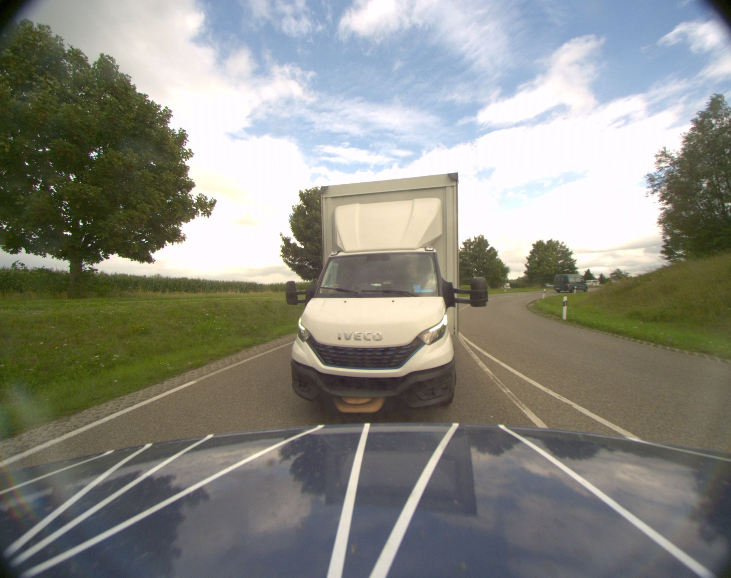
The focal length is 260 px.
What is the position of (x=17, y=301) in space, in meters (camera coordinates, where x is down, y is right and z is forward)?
(0.48, -13.19, 10.06)

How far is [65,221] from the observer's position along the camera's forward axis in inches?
400

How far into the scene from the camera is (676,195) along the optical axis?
53.5ft

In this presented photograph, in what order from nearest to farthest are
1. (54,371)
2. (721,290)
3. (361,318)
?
1. (361,318)
2. (54,371)
3. (721,290)

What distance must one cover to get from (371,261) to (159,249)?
17.5m

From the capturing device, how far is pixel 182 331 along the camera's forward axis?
7.93 metres

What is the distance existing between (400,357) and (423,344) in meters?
0.29

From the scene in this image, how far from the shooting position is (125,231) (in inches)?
441

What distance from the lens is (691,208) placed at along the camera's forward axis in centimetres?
1696

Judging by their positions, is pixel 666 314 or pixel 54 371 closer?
pixel 54 371

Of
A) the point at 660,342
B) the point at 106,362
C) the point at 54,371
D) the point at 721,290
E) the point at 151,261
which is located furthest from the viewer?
the point at 151,261

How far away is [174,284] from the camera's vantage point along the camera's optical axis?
82.7 ft

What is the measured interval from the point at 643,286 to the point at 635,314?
5.05 meters

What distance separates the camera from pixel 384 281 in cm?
475

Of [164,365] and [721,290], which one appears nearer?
[164,365]

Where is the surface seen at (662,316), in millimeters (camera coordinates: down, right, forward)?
(1121, 12331, 10672)

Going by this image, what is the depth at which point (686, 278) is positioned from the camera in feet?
42.8

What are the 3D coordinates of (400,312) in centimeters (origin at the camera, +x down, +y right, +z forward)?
(29, 43, 317)

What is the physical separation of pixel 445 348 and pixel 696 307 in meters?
14.6

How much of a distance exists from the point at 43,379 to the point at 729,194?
2936 cm

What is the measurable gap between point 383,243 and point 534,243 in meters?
67.8

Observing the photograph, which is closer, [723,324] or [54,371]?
[54,371]

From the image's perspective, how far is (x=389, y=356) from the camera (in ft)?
8.65
